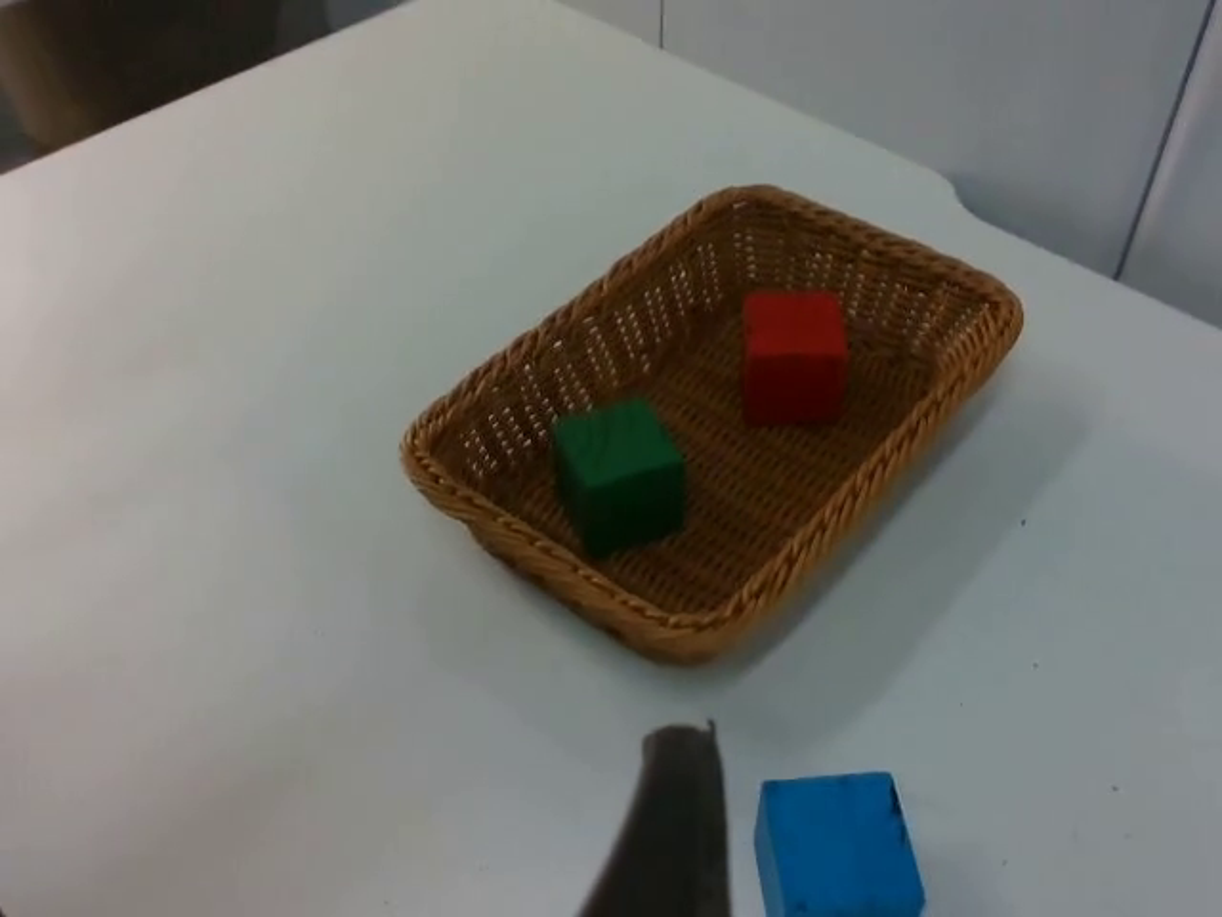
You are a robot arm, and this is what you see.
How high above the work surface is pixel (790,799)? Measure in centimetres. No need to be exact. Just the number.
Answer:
5
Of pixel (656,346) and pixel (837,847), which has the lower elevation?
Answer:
pixel (656,346)
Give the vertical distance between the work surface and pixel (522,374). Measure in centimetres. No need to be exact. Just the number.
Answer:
6
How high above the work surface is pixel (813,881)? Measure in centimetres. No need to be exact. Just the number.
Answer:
5
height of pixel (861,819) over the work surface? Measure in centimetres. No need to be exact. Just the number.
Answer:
5
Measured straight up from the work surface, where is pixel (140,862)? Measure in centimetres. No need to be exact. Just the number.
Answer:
0
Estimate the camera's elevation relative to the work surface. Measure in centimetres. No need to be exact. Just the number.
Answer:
44
